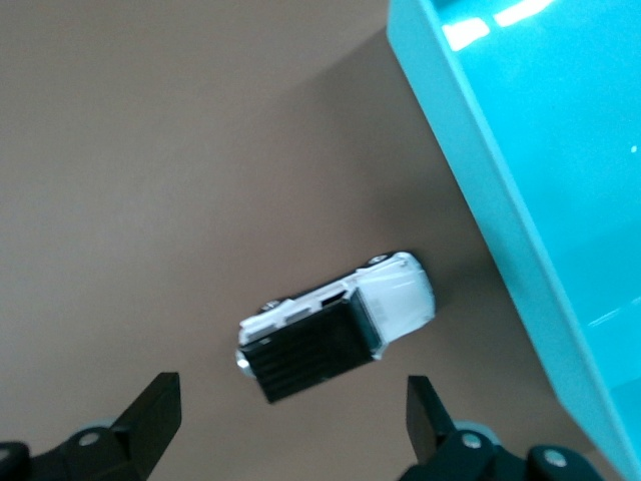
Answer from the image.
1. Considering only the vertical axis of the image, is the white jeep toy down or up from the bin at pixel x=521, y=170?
Down.
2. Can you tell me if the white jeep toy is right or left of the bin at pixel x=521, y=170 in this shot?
Left.
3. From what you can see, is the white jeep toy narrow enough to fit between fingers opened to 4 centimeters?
No.
